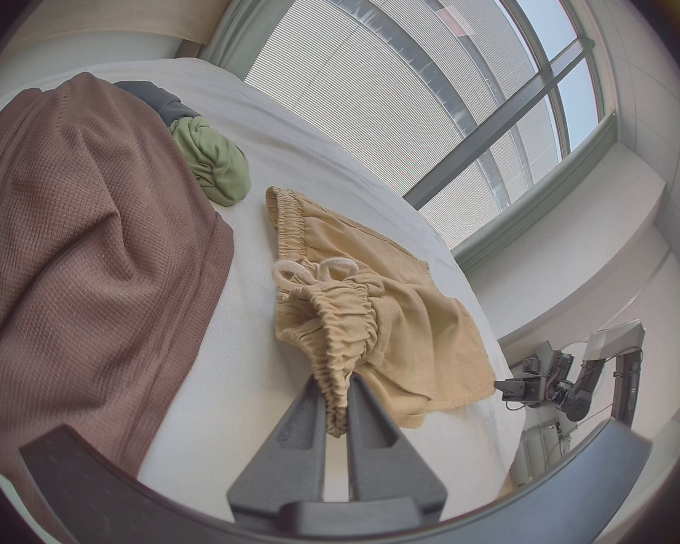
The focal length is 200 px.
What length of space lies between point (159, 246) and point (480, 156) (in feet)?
5.720

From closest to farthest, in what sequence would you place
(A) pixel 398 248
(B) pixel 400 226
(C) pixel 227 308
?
(C) pixel 227 308 < (A) pixel 398 248 < (B) pixel 400 226

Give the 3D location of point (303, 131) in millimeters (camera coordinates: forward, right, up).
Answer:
(593, -125, 492)

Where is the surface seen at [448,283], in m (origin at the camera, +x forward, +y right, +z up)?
(0.675, 0.398, -0.043)

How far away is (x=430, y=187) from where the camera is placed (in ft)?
4.302

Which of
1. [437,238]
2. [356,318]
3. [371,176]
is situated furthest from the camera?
[437,238]

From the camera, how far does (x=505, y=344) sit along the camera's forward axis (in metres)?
1.621

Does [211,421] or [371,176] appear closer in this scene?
[211,421]

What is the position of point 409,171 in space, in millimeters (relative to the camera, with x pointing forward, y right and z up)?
(1313, 517, 731)

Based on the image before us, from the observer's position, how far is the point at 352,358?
7.2 centimetres

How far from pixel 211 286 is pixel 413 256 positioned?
0.467 m

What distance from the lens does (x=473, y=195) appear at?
1377 mm

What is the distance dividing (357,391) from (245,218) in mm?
207

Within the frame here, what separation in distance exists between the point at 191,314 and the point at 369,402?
0.395 ft

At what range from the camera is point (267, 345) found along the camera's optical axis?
0.147 m

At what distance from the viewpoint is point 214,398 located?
0.099 metres

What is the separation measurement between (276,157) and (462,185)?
4.940 ft

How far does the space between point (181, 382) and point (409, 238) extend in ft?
2.146

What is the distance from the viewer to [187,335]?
4.05 inches

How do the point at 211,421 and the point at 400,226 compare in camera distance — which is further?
the point at 400,226

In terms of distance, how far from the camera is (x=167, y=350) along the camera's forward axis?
8.7cm

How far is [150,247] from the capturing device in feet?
0.289
